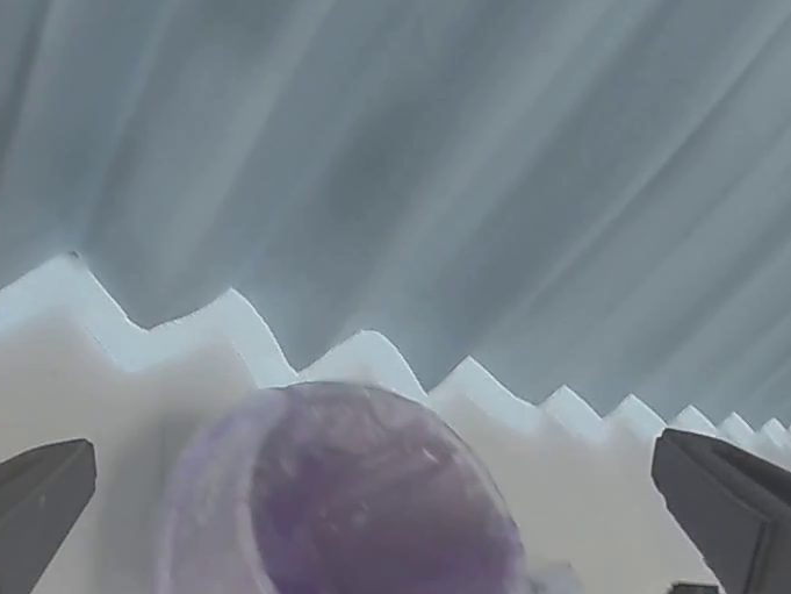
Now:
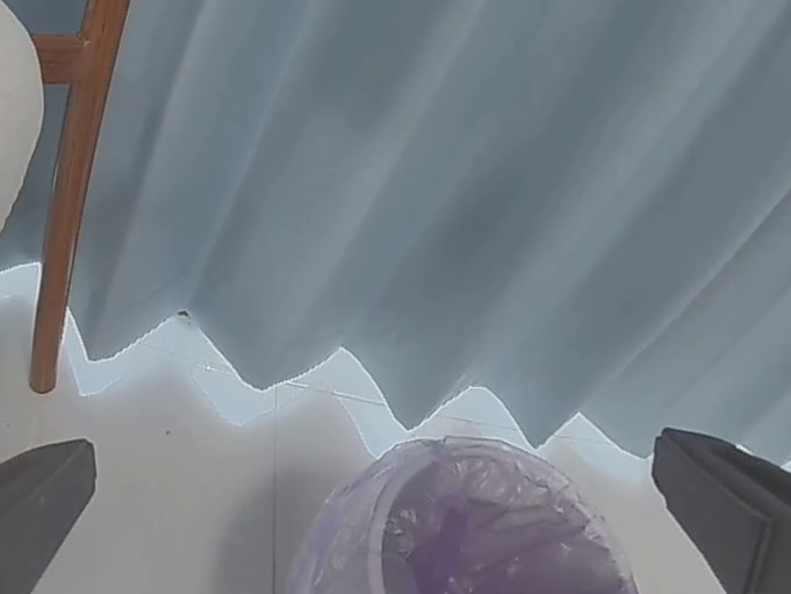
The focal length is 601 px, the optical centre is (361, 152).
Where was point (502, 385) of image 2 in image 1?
[396, 331]
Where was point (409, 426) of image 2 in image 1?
[299, 370]
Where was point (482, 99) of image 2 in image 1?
[371, 35]
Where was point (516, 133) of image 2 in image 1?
[407, 73]
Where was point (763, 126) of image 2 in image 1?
[658, 78]
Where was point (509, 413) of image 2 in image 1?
[403, 358]
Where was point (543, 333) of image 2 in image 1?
[435, 277]
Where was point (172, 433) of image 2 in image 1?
[58, 373]
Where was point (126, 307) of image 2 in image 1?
[9, 244]
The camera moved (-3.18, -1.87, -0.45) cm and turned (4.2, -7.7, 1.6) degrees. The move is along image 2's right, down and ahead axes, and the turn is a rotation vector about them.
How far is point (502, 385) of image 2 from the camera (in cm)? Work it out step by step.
Match in image 1: (396, 331)
Lens distortion: too large to triangulate
Depth by eye ≈ 78.7 cm
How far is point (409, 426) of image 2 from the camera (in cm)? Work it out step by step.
Match in image 1: (299, 370)
Lens distortion: too large to triangulate
Depth by eye ≈ 70.8 cm
